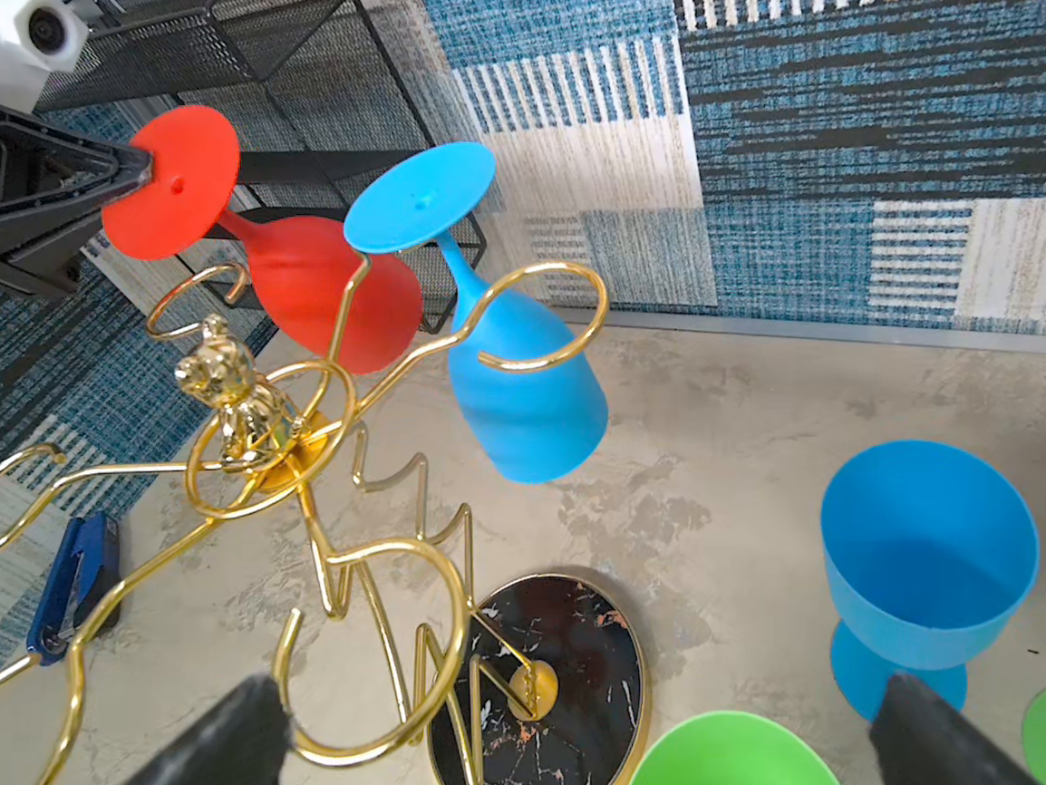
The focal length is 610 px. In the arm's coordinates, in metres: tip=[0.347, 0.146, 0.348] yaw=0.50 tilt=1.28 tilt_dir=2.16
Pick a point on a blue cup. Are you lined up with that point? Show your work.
Blue cup: at (926, 518)
Going straight down, the gripper lands: below the image
Error right in the image: about 0.123 m
Error up in the image: about 0.137 m
Image right, in the arm's axes = (cos(yaw), sin(yaw)) = (cos(0.50), sin(0.50)) = (0.878, 0.479)
Image up, in the arm's axes = (-sin(yaw), cos(yaw)) = (-0.479, 0.878)
Move = error right * image right + error up * image up = 0.123 * (0.878, 0.479) + 0.137 * (-0.479, 0.878) = (0.042, 0.179) m
Target = tip + move = (0.347, 0.146) + (0.042, 0.179) = (0.389, 0.325) m
Distance to move = sqrt(0.042^2 + 0.179^2) = 0.184 m
Lined up (within 0.02 m)? 0.184 >= 0.02, so no
